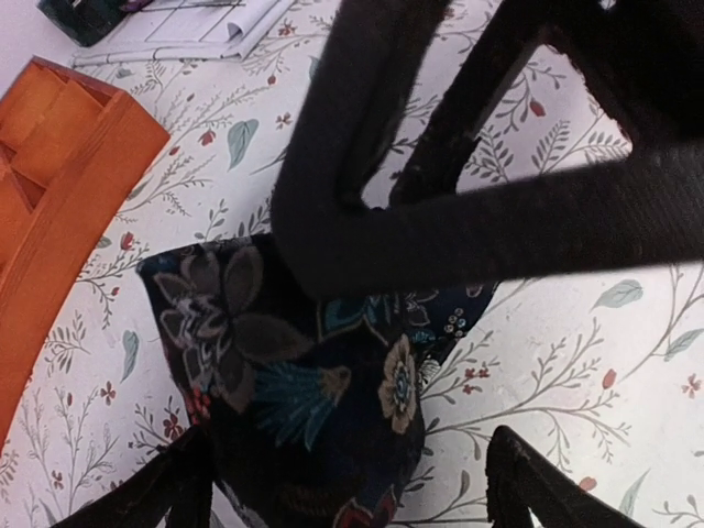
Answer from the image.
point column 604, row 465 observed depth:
109 millimeters
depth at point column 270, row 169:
185 millimeters
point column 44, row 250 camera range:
169 millimeters
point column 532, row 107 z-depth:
164 millimeters
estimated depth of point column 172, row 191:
198 millimeters
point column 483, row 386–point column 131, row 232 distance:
202 millimeters
